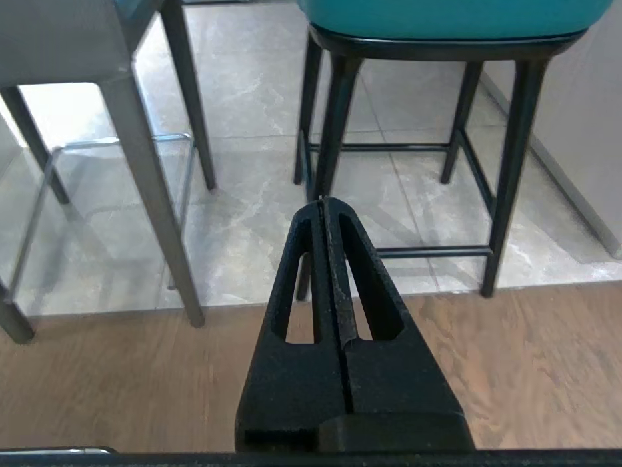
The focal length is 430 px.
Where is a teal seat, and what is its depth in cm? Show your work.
Location: (371, 12)
Opposite edges: (305, 13), (603, 13)
Apparent size = 603 - 305 = 298 px
True size ≈ 35.7 cm
Depth = focal length * true size / apparent size = 430 * 35.7 / 298 = 51.5 cm
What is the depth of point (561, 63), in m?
1.029
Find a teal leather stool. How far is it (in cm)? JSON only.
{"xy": [475, 25], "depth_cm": 49.8}
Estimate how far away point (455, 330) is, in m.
0.864
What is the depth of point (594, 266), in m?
0.967
